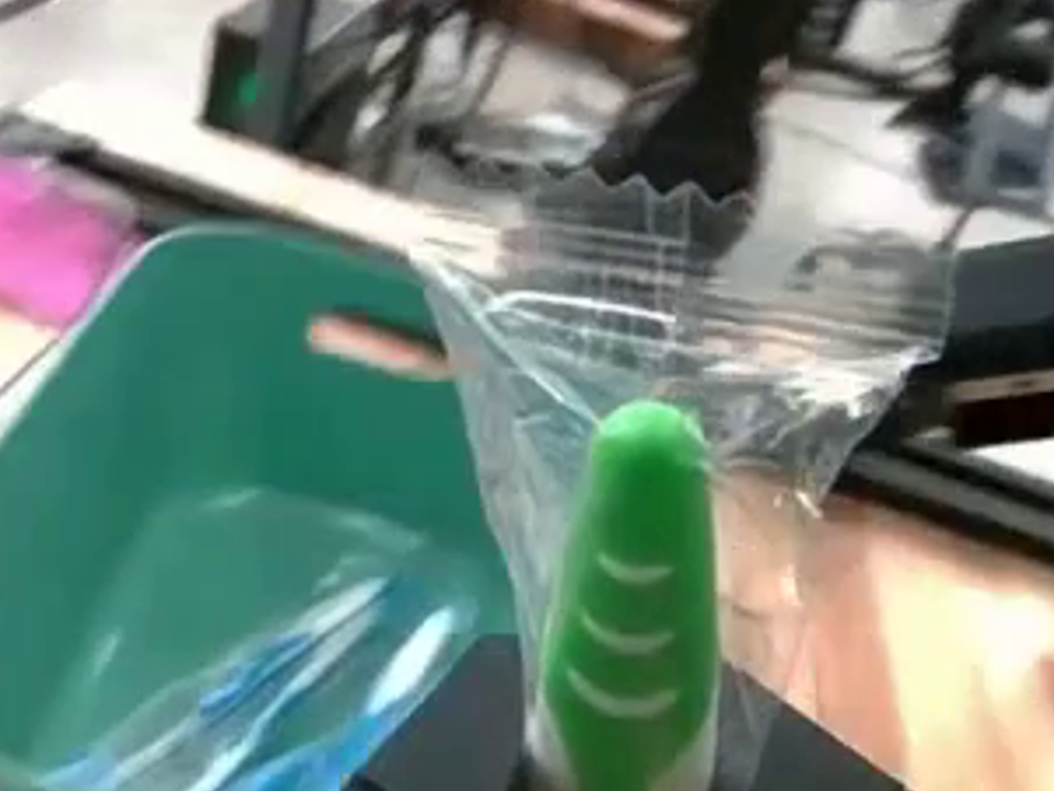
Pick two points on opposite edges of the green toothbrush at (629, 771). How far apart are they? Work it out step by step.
Real size ≈ 1.2 cm
Edges: (534, 764), (709, 777)
Size in pixels = √((709 - 534)² + (777 - 764)²) = 175 px
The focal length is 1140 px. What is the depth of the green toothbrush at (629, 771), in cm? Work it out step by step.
Distance from the camera = focal length · real size / size in pixels = 1140 · 1.2 / 175 = 7.8 cm
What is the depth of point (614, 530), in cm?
7.0
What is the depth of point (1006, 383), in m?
0.254
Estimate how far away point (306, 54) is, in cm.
172.3
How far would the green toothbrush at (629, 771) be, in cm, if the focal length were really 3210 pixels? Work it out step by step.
Distance from the camera = focal length · real size / size in pixels = 3210 · 1.2 / 175 = 22.0 cm
